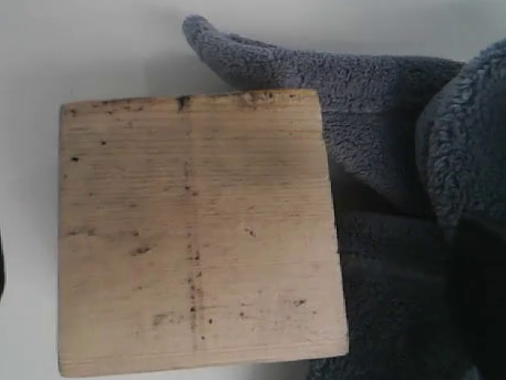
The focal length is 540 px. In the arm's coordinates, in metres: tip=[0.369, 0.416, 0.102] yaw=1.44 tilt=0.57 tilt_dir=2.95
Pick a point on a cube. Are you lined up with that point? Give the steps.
Cube: at (197, 230)
Spot straight below the gripper: (217, 270)
Gap right in the picture ≈ -0.007 m
Gap up in the picture ≈ 0.011 m
Picture right, in the arm's axes = (cos(yaw), sin(yaw)) = (cos(1.44), sin(1.44)) = (0.130, 0.991)
Picture up, in the arm's axes = (-sin(yaw), cos(yaw)) = (-0.991, 0.130)
Move = gap right · picture right + gap up · picture up = -0.007 · (0.130, 0.991) + 0.011 · (-0.991, 0.130) = (-0.012, -0.006) m
Goal = tip + move = (0.369, 0.416) + (-0.012, -0.006) = (0.357, 0.410) m
Distance to move = √((-0.012)² + (-0.006)²) = 0.013 m
Lined up (within 0.02 m)? 0.013 < 0.02, so yes
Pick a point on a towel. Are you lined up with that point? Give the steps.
Towel: at (399, 135)
Spot straight below the gripper: (217, 270)
Gap right in the picture ≈ 0.068 m
Gap up in the picture ≈ 0.048 m
Picture right, in the arm's axes = (cos(yaw), sin(yaw)) = (cos(1.44), sin(1.44)) = (0.130, 0.991)
Picture up, in the arm's axes = (-sin(yaw), cos(yaw)) = (-0.991, 0.130)
Move = gap right · picture right + gap up · picture up = 0.068 · (0.130, 0.991) + 0.048 · (-0.991, 0.130) = (-0.039, 0.074) m
Goal = tip + move = (0.369, 0.416) + (-0.039, 0.074) = (0.330, 0.490) m
Distance to move = √((-0.039)² + 0.074²) = 0.084 m
Lined up (within 0.02 m)? 0.084 ≥ 0.02, so no
